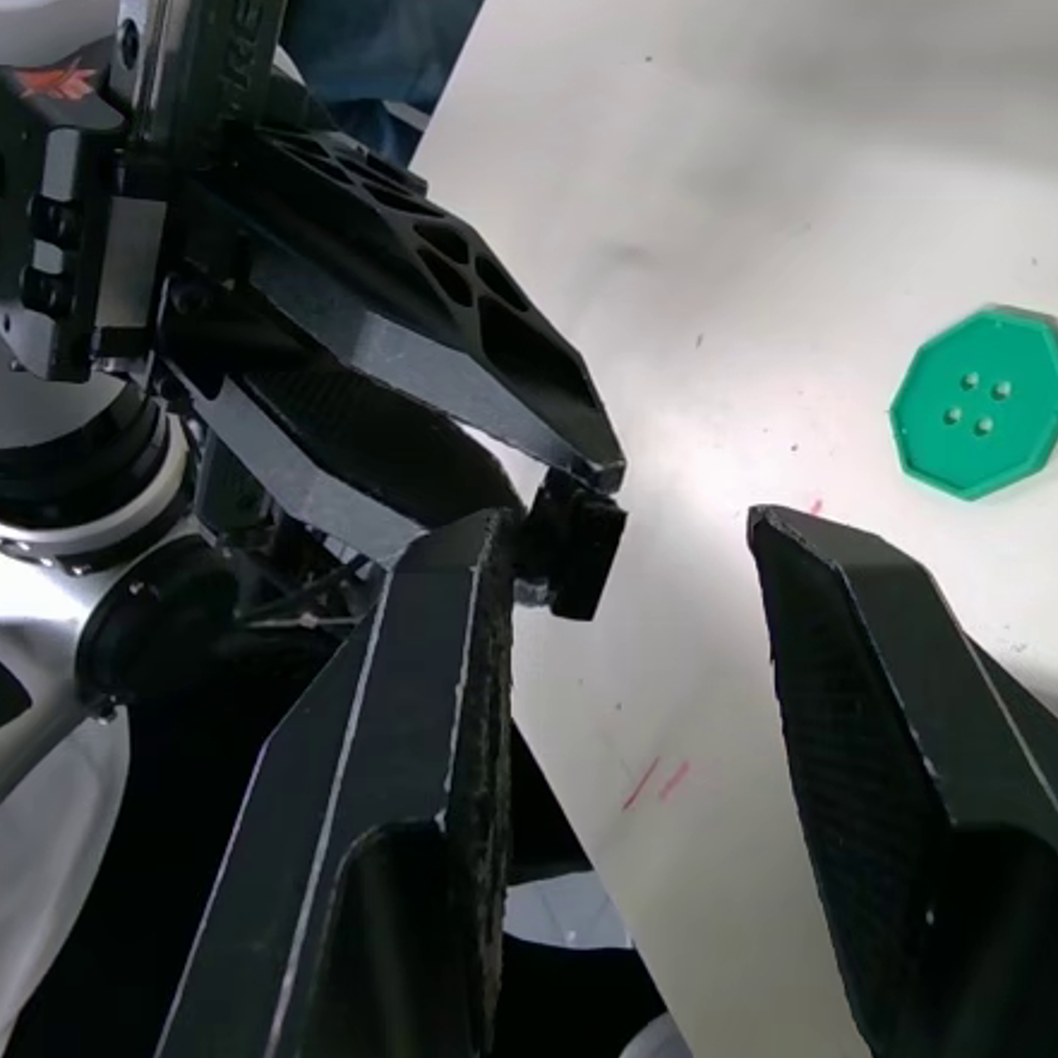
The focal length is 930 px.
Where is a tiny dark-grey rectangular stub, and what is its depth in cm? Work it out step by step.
Position in the image: (584, 560)
Edge pixels: (545, 604), (587, 487)
Size in the image = √((587 − 545)² + (604 − 487)²) = 124 px
True size ≈ 1.5 cm
Distance = focal length × true size ÷ size in the image = 930 × 1.5 ÷ 124 = 11.2 cm
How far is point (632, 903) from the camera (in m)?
0.278
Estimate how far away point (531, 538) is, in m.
0.107
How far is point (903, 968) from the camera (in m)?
0.063
